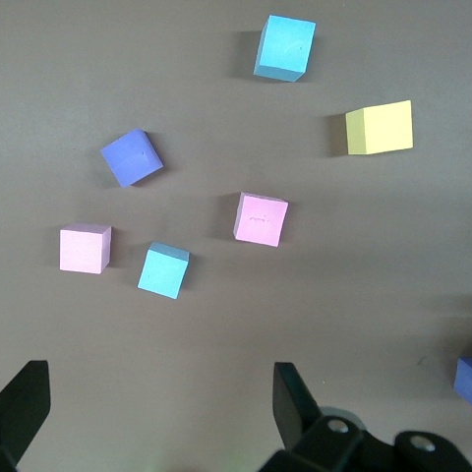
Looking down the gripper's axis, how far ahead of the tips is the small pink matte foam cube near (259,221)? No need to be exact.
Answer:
37 cm.
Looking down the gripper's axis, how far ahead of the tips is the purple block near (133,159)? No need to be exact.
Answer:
37 cm.
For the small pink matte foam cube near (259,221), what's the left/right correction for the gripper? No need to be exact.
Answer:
11 cm right.
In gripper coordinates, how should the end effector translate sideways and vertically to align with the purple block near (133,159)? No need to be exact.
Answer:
6 cm left / 14 cm up.
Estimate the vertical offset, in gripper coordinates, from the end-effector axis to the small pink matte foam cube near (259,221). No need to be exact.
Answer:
6 cm up.
